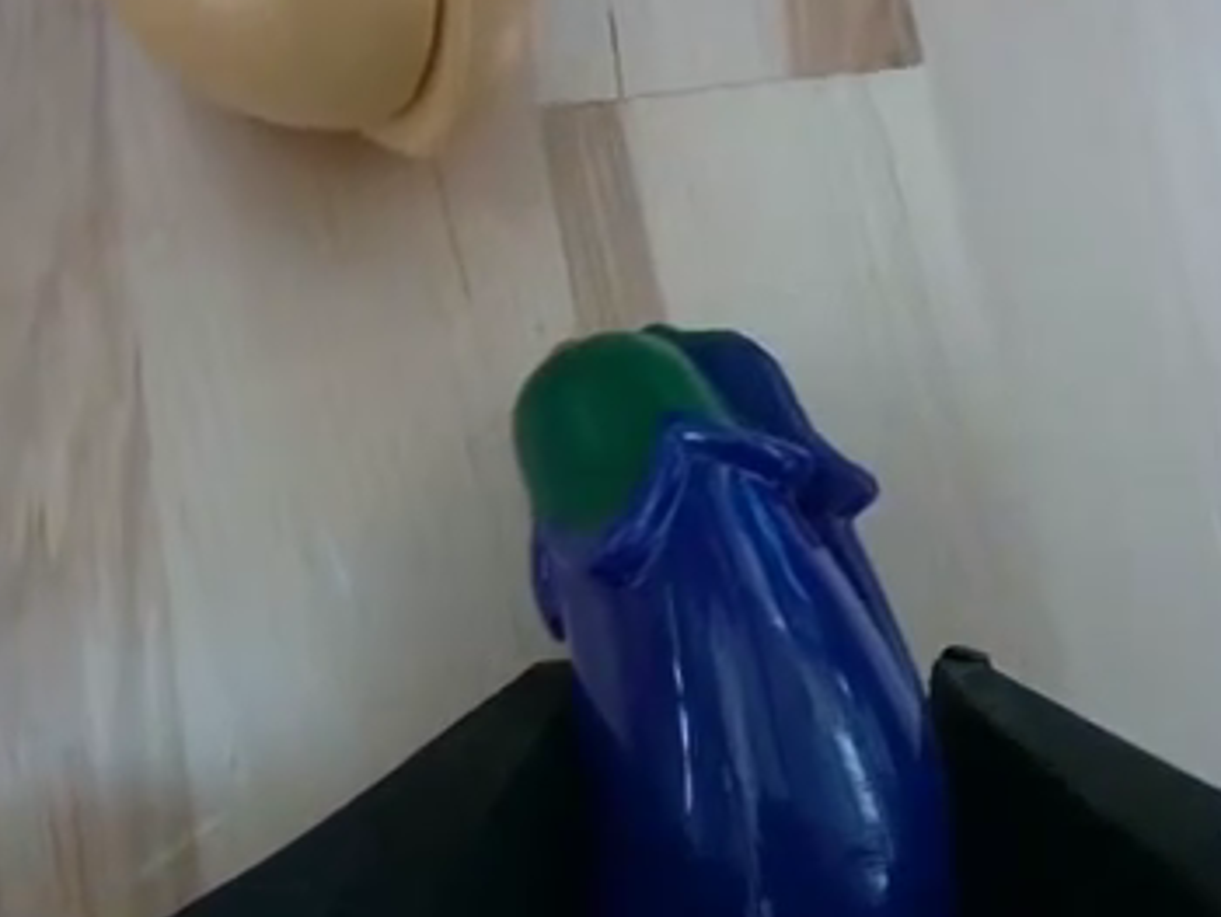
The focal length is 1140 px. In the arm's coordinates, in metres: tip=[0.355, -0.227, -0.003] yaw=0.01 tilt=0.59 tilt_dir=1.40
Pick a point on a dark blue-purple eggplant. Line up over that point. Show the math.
Dark blue-purple eggplant: at (741, 761)
Spot straight below the gripper: (744, 710)
Gap right in the picture ≈ -0.006 m
Gap up in the picture ≈ -0.005 m
Picture right, in the arm's axes = (cos(yaw), sin(yaw)) = (cos(0.01), sin(0.01)) = (1.000, 0.010)
Picture up, in the arm's axes = (-sin(yaw), cos(yaw)) = (-0.010, 1.000)
Move = gap right × picture right + gap up × picture up = -0.006 × (1.000, 0.010) + (-0.005) × (-0.010, 1.000) = (-0.006, -0.005) m
Target = tip + move = (0.355, -0.227) + (-0.006, -0.005) = (0.349, -0.232) m
Length of the move = √((-0.006)² + (-0.005)²) = 0.008 m
Lined up before the move (within 0.02 m)? 0.008 < 0.02, so yes
